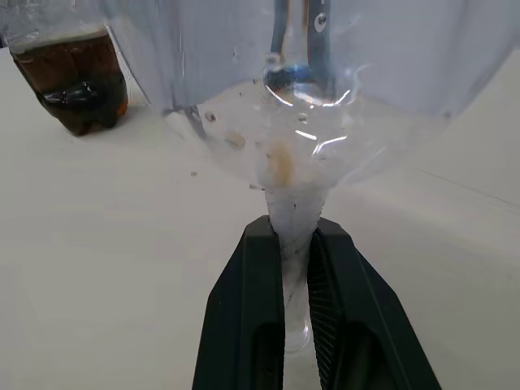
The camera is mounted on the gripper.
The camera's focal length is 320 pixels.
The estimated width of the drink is 2.6 in.
